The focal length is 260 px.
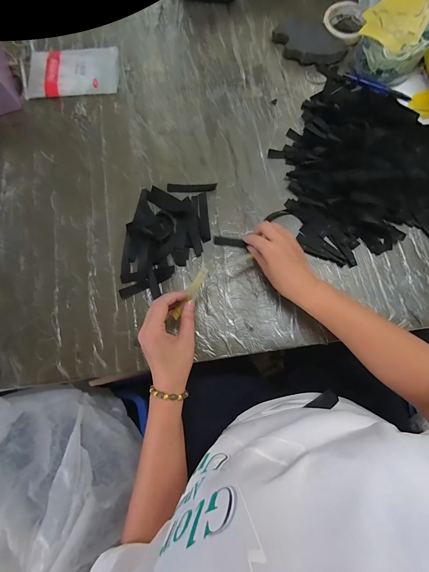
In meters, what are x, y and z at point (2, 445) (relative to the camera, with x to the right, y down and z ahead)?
(-0.330, 0.248, 0.404)

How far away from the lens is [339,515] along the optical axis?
172mm

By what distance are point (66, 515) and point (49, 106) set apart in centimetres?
70.6

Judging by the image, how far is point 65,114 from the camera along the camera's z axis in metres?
0.518

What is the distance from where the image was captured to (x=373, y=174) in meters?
0.449

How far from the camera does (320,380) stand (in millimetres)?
559

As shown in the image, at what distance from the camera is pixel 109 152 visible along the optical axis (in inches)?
19.59

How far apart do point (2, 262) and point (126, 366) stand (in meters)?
0.289

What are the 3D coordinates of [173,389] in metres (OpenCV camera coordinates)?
(-0.052, 0.131, 0.330)

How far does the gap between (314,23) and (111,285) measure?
0.710 metres

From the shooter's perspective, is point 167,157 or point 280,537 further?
point 167,157

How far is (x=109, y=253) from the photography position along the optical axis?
45.2 centimetres

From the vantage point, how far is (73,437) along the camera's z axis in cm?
40.0

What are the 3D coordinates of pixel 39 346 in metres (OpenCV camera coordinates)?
(-0.278, 0.097, 0.412)

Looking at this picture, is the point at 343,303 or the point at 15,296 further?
the point at 15,296

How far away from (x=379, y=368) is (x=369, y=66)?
0.567 metres

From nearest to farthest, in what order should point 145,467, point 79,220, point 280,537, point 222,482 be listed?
point 280,537 < point 222,482 < point 145,467 < point 79,220

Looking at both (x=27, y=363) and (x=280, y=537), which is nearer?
(x=280, y=537)

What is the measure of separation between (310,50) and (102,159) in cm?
49.5

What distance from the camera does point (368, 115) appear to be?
47.7 cm

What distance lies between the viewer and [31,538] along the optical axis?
34.2 centimetres

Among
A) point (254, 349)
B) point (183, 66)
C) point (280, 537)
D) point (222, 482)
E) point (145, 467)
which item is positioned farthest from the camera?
point (183, 66)

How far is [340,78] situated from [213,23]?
308 millimetres
